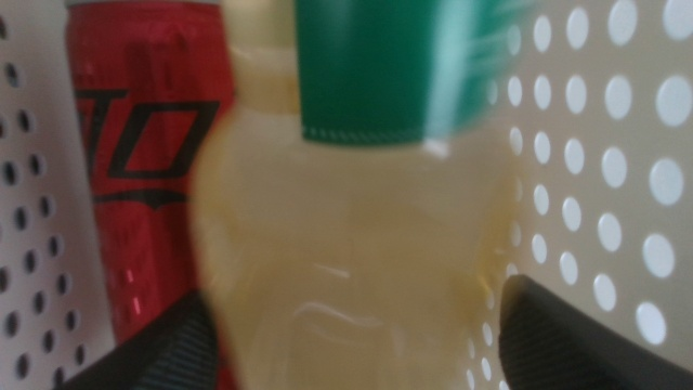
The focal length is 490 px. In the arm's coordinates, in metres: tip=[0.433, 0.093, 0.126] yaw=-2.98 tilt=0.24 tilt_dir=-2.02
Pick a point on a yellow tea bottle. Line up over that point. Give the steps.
Yellow tea bottle: pixel (347, 217)
Spot straight below the gripper: (338, 257)
Offset right in the image: about 0.004 m
Offset up in the image: about 0.013 m
Image right, in the arm's axes = (cos(yaw), sin(yaw)) = (cos(-2.98), sin(-2.98)) = (-0.987, -0.161)
Image up, in the arm's axes = (-sin(yaw), cos(yaw)) = (0.161, -0.987)
Move = offset right * image right + offset up * image up = 0.004 * (-0.987, -0.161) + 0.013 * (0.161, -0.987) = (-0.002, -0.013) m
Target = tip + move = (0.433, 0.093) + (-0.002, -0.013) = (0.431, 0.080) m
Length of the move = sqrt((-0.002)^2 + (-0.013)^2) = 0.013 m
Lined up to begin with (within 0.02 m)? 0.013 < 0.02, so yes
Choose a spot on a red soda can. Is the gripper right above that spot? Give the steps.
Red soda can: pixel (129, 141)
Spot straight below the gripper: (338, 257)
Offset right in the image: about -0.060 m
Offset up in the image: about 0.044 m
Image right, in the arm's axes = (cos(yaw), sin(yaw)) = (cos(-2.98), sin(-2.98)) = (-0.987, -0.161)
Image up, in the arm's axes = (-sin(yaw), cos(yaw)) = (0.161, -0.987)
Move = offset right * image right + offset up * image up = -0.060 * (-0.987, -0.161) + 0.044 * (0.161, -0.987) = (0.066, -0.034) m
Target = tip + move = (0.433, 0.093) + (0.066, -0.034) = (0.499, 0.059) m
Length of the move = sqrt(0.066^2 + (-0.034)^2) = 0.074 m
Lined up (within 0.02 m)? 0.074 >= 0.02, so no
